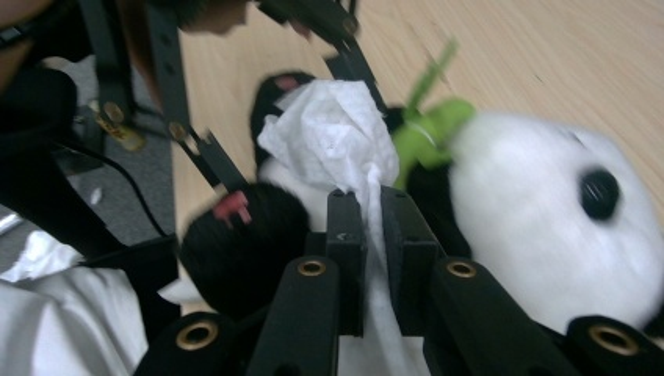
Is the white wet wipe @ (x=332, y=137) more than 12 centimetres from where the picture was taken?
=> no
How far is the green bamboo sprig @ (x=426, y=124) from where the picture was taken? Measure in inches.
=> 6
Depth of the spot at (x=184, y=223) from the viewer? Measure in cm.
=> 27
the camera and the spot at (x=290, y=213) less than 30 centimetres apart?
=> yes
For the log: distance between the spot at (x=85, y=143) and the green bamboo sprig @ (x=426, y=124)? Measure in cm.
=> 138
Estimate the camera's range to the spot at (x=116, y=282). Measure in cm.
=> 36
